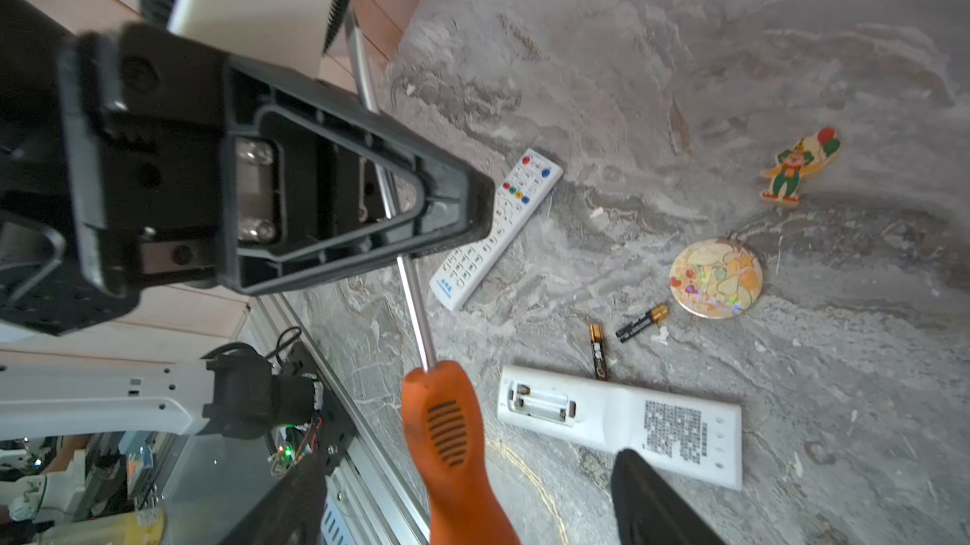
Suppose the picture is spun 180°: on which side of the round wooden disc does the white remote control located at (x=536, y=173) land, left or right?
right
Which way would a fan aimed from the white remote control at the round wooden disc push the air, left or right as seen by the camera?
right
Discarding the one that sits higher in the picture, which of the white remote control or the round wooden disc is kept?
the round wooden disc
